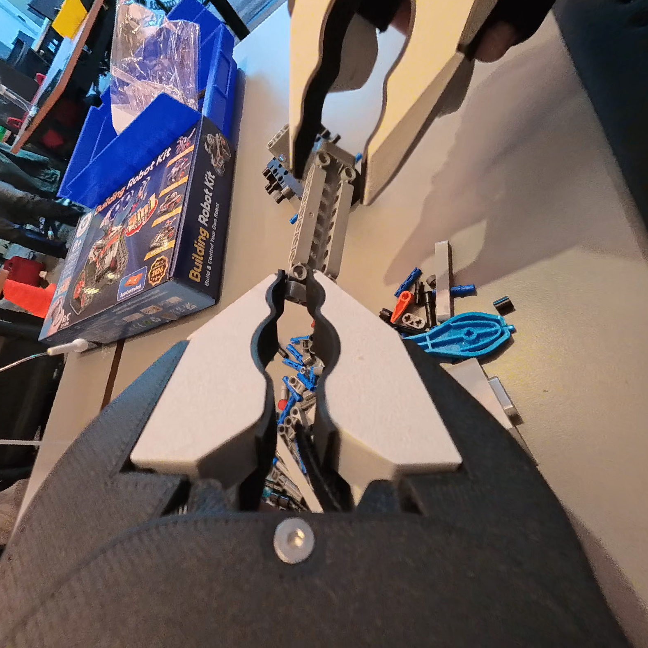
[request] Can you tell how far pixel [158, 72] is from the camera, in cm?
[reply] approximately 44 centimeters
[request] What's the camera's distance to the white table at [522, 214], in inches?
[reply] approximately 8 inches
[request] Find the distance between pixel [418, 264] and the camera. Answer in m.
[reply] approximately 0.23 meters
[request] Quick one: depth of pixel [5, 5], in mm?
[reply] approximately 4073 millimeters
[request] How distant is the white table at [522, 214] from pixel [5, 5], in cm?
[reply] approximately 742 centimeters
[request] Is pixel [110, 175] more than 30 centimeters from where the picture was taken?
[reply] yes
